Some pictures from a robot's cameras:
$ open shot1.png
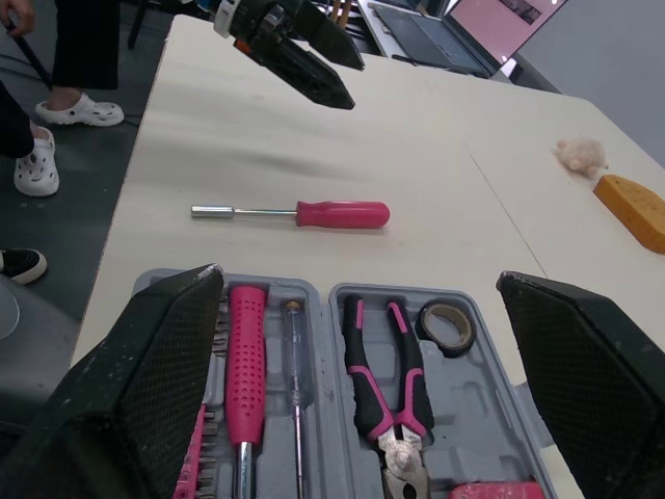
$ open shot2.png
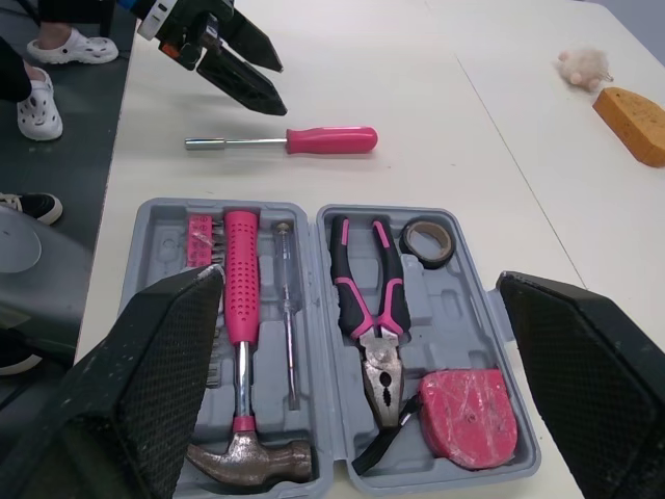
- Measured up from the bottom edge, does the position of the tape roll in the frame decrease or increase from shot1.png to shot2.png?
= increase
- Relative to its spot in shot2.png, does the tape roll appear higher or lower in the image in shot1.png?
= lower
